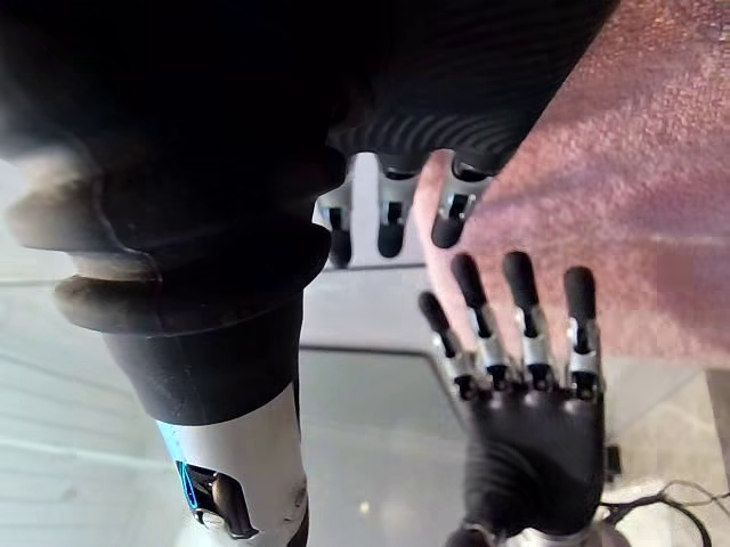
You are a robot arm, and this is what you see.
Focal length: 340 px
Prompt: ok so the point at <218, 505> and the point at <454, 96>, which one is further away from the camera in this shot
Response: The point at <218, 505>.

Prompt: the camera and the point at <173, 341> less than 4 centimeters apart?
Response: No.

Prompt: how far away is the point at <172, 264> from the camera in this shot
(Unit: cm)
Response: I'd say 6.3 centimeters.

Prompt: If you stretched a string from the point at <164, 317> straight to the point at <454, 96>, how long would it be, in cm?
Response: My estimate is 7.0 centimeters.

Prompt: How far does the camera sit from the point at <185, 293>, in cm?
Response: 6.5 centimeters, roughly.

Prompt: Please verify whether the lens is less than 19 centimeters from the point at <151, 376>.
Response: Yes.

